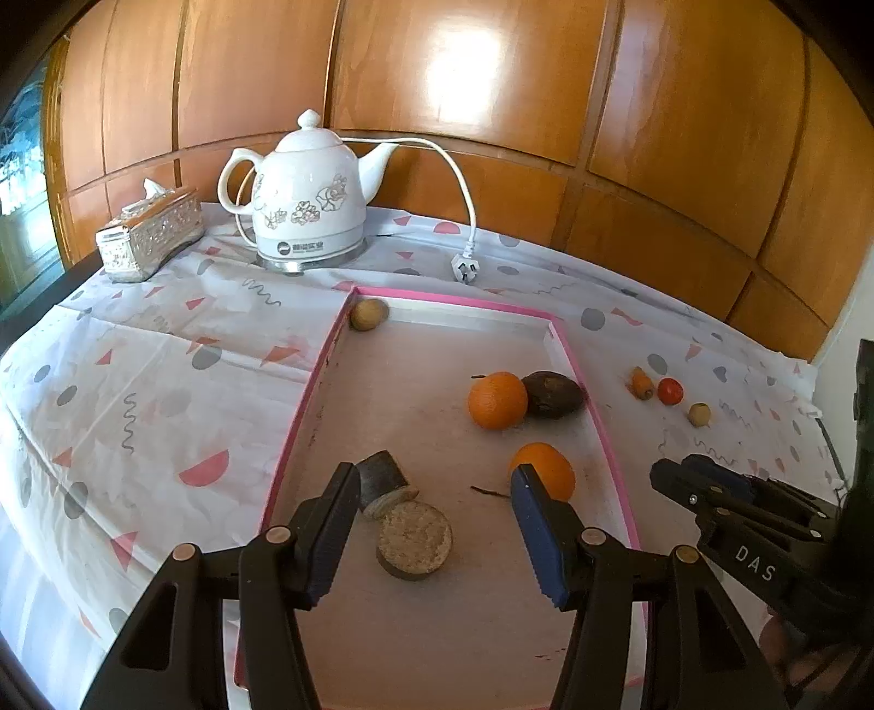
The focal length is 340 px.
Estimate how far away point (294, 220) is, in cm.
32.1
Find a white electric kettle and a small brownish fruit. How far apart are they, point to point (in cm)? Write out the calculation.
White electric kettle: at (306, 207), depth ≈ 31.5 cm
Small brownish fruit: at (367, 314), depth ≈ 27.6 cm
Gap across the image ≈ 15.8 cm
Depth gap = 31.5 - 27.6 = 3.9 cm
Straight-line distance = √(gap across the image² + depth gap²) = √(15.8² + 3.9²) = 16.3 cm
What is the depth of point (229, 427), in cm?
19.8
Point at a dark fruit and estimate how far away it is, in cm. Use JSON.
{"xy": [553, 395], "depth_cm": 22.2}
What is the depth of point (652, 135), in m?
0.306
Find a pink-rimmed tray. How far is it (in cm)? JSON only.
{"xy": [320, 377], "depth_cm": 21.4}
